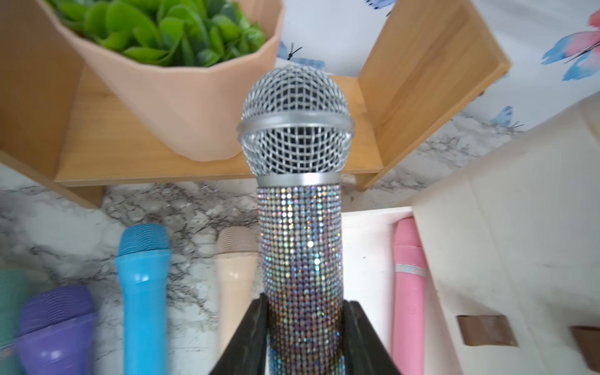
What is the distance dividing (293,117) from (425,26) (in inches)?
8.48

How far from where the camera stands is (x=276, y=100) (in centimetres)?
7.3

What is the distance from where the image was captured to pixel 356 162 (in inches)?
10.61

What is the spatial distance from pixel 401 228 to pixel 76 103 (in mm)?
393

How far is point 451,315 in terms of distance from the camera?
0.208 metres

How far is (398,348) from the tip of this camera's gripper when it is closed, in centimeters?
23.0

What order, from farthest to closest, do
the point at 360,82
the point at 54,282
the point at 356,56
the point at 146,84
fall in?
the point at 356,56, the point at 360,82, the point at 54,282, the point at 146,84

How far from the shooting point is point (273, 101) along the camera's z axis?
2.90 inches

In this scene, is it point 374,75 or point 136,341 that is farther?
point 374,75

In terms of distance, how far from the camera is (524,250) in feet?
0.493

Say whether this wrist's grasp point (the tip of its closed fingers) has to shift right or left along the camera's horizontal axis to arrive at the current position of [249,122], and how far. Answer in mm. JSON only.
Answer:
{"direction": "left", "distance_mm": 19}

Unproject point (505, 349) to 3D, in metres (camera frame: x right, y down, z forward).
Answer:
(0.160, 0.117, 0.165)

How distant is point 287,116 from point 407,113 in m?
0.208

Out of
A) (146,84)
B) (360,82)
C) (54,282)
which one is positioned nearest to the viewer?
(146,84)

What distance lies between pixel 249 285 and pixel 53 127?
229 mm

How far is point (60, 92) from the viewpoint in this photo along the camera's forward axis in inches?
7.81

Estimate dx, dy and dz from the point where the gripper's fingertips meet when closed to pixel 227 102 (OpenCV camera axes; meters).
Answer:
(-0.051, -0.107, 0.047)

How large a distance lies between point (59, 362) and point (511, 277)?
0.368 meters

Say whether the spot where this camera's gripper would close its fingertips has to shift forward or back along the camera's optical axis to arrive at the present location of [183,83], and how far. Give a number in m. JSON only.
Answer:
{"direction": "forward", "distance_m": 0.021}

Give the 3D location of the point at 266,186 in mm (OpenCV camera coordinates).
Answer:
(-13, -2, 78)

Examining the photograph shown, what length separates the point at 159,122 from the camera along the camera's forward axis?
0.494 ft

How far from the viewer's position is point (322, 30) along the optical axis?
0.364 metres

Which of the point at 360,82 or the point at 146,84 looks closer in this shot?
the point at 146,84

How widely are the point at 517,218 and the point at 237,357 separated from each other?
0.201 metres

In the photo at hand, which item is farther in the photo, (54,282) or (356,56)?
(356,56)

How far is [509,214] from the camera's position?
15.8cm

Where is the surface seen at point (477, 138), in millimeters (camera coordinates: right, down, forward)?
(389, -111, 470)
